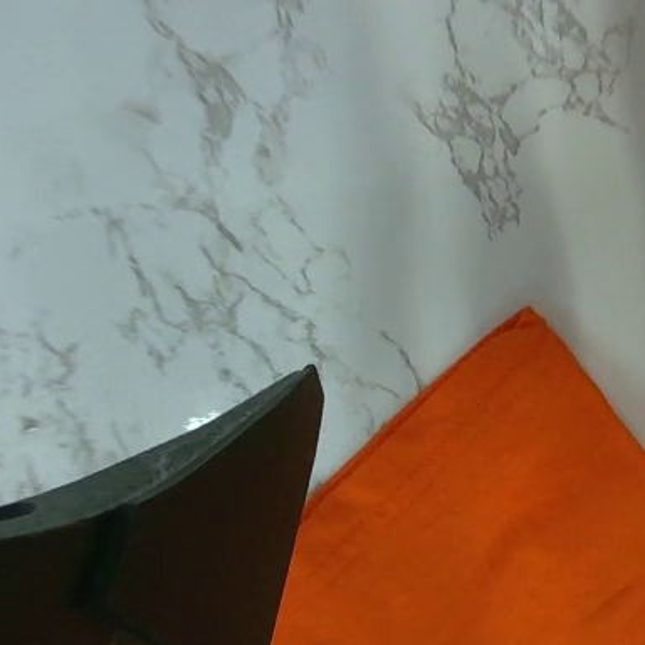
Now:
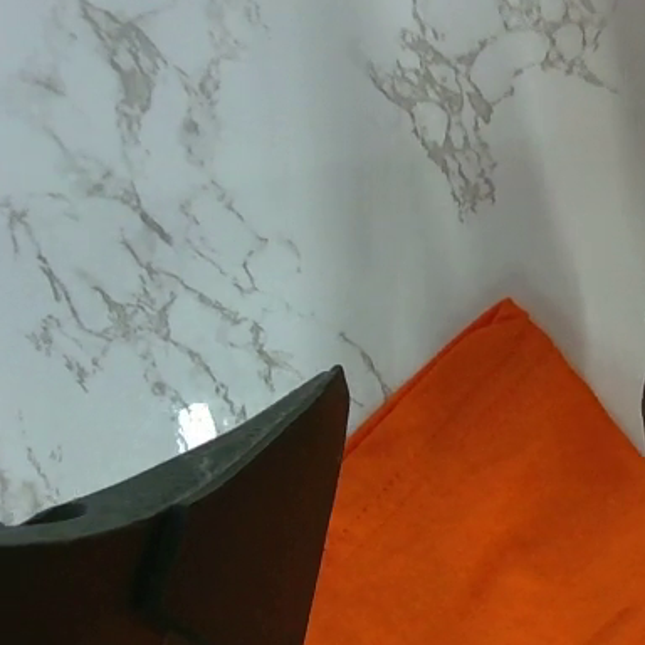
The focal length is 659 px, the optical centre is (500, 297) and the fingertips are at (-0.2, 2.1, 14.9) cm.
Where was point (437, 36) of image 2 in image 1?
[474, 80]
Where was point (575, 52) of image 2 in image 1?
[592, 96]
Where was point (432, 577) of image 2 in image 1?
[454, 551]
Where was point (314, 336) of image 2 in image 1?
[359, 334]
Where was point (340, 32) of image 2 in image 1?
[392, 75]
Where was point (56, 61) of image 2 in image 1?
[154, 94]
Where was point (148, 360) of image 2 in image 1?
[217, 350]
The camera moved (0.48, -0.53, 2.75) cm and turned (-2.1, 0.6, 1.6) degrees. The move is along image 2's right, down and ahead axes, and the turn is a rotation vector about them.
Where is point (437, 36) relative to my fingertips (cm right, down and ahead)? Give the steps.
In image 1: (474, 80)
Lens distortion: small
Without the rotation = (474, 80) rotated by (2.1, -0.6, -1.6) degrees = (460, 54)
Shift in x = 460 - 437 = 23 px
Pixels from centre = 460 - 500 = -40 px
Depth = (focal length * move right - pixels from centre * move ahead) / shift = (659 * 0.48 - (-40) * 2.75) / 23 = (316.32 - (-110)) / 23 = 426.32 / 23 = 18.5 cm
Right of the camera = (x - centre x) * depth / focal length = (437 - 500) * 18.5 / 659 = -1.8 cm
Down from the camera = (y - centre y) * depth / focal length = (36 - 297) * 18.5 / 659 = -7.3 cm
Offset = (right, down, depth) - fingertips = (-1.8, -7.3, 18.5) - (-0.2, 2.1, 14.9) = (-1.6, -9.4, 3.6) cm
Would the fingertips close on that exact spot? no
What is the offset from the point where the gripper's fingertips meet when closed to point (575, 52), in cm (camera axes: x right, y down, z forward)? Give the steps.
In image 1: (592, 96)
Lens distortion: small
Without the rotation = (592, 96) rotated by (2.1, -0.6, -1.6) degrees = (580, 67)
Shift in y = 67 - 52 = 15 px
Pixels from centre = 67 - 297 = -230 px
Depth = (focal length * move down - pixels from centre * move ahead) / shift = (659 * (-0.53) - (-230) * 2.75) / 15 = (-349.27 - (-632.5)) / 15 = 283.23 / 15 = 18.9 cm
Right of the camera = (x - centre x) * depth / focal length = (575 - 500) * 18.9 / 659 = 2.2 cm
Down from the camera = (y - centre y) * depth / focal length = (52 - 297) * 18.9 / 659 = -7.0 cm
Offset = (right, down, depth) - fingertips = (2.2, -7.0, 18.9) - (-0.2, 2.1, 14.9) = (2.4, -9.1, 4.0) cm
Would the fingertips close on that exact spot? no
